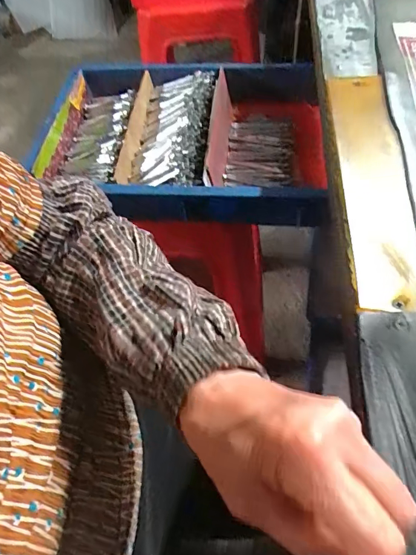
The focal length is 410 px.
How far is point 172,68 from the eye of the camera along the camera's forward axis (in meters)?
0.646

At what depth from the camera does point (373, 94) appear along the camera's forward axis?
0.434 m

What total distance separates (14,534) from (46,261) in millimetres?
169

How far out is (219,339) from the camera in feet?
0.779

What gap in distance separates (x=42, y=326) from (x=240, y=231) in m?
0.493

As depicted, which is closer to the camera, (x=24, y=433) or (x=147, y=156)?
(x=24, y=433)

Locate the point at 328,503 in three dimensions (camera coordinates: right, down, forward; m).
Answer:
(0.044, 0.082, 0.150)

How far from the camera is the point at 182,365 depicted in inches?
8.51

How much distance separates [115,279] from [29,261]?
0.076m

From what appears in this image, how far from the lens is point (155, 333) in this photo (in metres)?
0.226

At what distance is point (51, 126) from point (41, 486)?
49.8 cm

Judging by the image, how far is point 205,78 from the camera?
2.082 feet

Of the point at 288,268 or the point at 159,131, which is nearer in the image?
the point at 159,131

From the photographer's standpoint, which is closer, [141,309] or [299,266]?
[141,309]

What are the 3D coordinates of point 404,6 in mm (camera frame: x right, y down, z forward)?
(245, -336, 514)

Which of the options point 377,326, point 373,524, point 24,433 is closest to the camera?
point 373,524

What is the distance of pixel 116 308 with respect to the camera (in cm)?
25.9

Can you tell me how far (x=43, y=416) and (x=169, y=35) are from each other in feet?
3.158

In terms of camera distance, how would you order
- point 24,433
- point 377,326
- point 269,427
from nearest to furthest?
1. point 269,427
2. point 24,433
3. point 377,326

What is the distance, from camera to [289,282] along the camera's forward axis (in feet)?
3.513

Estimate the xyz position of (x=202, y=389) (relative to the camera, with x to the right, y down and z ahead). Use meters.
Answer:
(-0.003, 0.055, 0.205)

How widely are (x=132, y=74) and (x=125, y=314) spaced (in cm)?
57.1

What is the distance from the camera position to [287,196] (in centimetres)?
46.9
